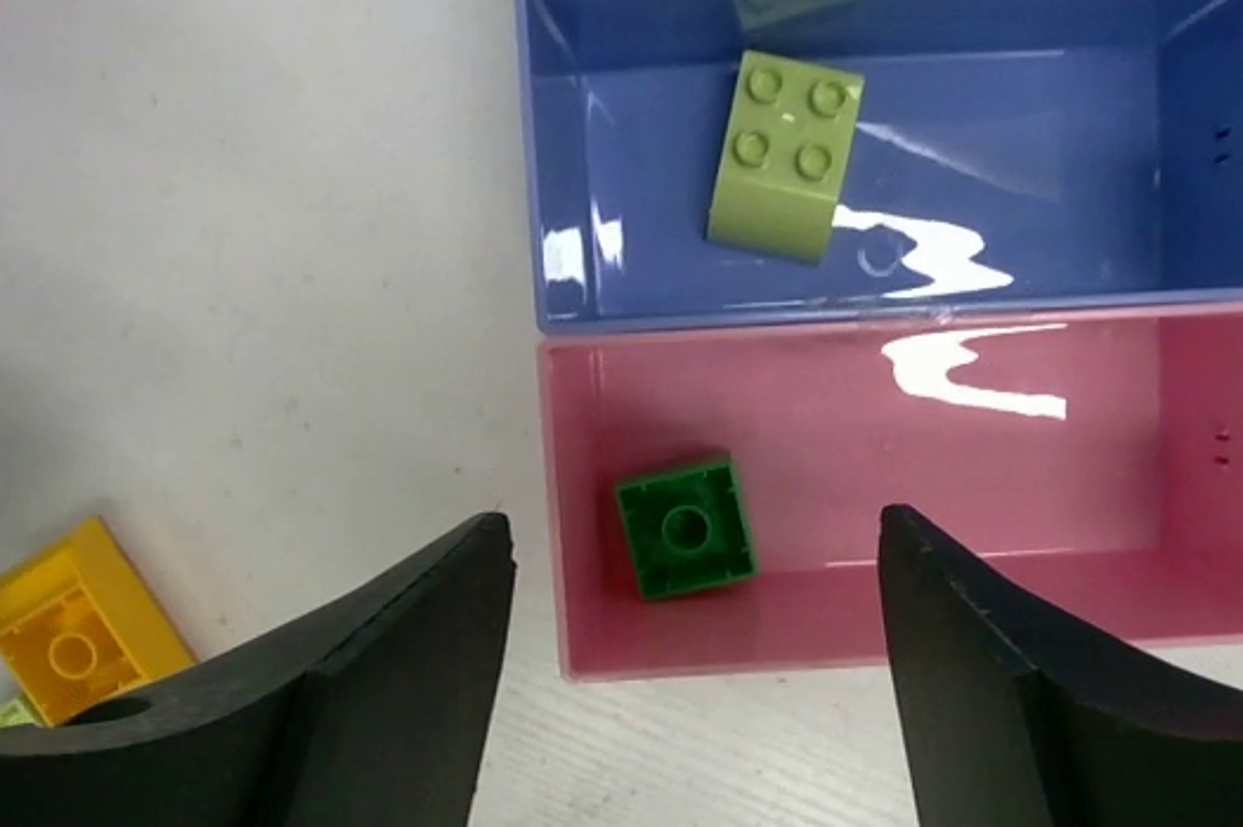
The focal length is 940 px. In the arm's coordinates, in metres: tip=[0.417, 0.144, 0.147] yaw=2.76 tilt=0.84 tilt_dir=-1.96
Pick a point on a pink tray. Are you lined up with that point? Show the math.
Pink tray: at (1149, 544)
Where the gripper would land if lowered straight down: (708, 469)
Error right in the picture ≈ 0.125 m
Error up in the picture ≈ -0.025 m
Picture right, in the arm's axes = (cos(yaw), sin(yaw)) = (cos(2.76), sin(2.76)) = (-0.928, 0.372)
Picture up, in the arm's axes = (-sin(yaw), cos(yaw)) = (-0.372, -0.928)
Move = error right × picture right + error up × picture up = 0.125 × (-0.928, 0.372) + (-0.025) × (-0.372, -0.928) = (-0.107, 0.070) m
Target = tip + move = (0.417, 0.144) + (-0.107, 0.070) = (0.310, 0.214) m
Length of the move = √((-0.107)² + 0.070²) = 0.128 m
Lined up (within 0.02 m)? 0.128 ≥ 0.02, so no
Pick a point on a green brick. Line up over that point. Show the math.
Green brick: at (686, 525)
Where the gripper would land if lowered straight down: (708, 469)
Error right in the picture ≈ -0.006 m
Error up in the picture ≈ -0.015 m
Picture right, in the arm's axes = (cos(yaw), sin(yaw)) = (cos(2.76), sin(2.76)) = (-0.928, 0.372)
Picture up, in the arm's axes = (-sin(yaw), cos(yaw)) = (-0.372, -0.928)
Move = error right × picture right + error up × picture up = -0.006 × (-0.928, 0.372) + (-0.015) × (-0.372, -0.928) = (0.011, 0.012) m
Target = tip + move = (0.417, 0.144) + (0.011, 0.012) = (0.428, 0.156) m
Length of the move = √(0.011² + 0.012²) = 0.016 m
Lined up to begin with (within 0.02 m)? 0.016 < 0.02, so yes
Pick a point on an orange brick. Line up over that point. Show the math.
Orange brick: at (64, 627)
Where the gripper would land if lowered straight down: (708, 469)
Error right in the picture ≈ -0.178 m
Error up in the picture ≈ -0.042 m
Picture right, in the arm's axes = (cos(yaw), sin(yaw)) = (cos(2.76), sin(2.76)) = (-0.928, 0.372)
Picture up, in the arm's axes = (-sin(yaw), cos(yaw)) = (-0.372, -0.928)
Move = error right × picture right + error up × picture up = -0.178 × (-0.928, 0.372) + (-0.042) × (-0.372, -0.928) = (0.181, -0.027) m
Target = tip + move = (0.417, 0.144) + (0.181, -0.027) = (0.598, 0.117) m
Length of the move = √(0.181² + (-0.027)²) = 0.183 m
Lined up to begin with (within 0.02 m)? 0.183 ≥ 0.02, so no
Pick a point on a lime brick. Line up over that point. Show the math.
Lime brick: at (785, 154)
Where the gripper would land if lowered straight down: (708, 469)
Error right in the picture ≈ 0.021 m
Error up in the picture ≈ 0.080 m
Picture right, in the arm's axes = (cos(yaw), sin(yaw)) = (cos(2.76), sin(2.76)) = (-0.928, 0.372)
Picture up, in the arm's axes = (-sin(yaw), cos(yaw)) = (-0.372, -0.928)
Move = error right × picture right + error up × picture up = 0.021 × (-0.928, 0.372) + 0.080 × (-0.372, -0.928) = (-0.049, -0.066) m
Target = tip + move = (0.417, 0.144) + (-0.049, -0.066) = (0.368, 0.078) m
Length of the move = √((-0.049)² + (-0.066)²) = 0.082 m
Lined up to begin with (within 0.02 m)? 0.082 ≥ 0.02, so no
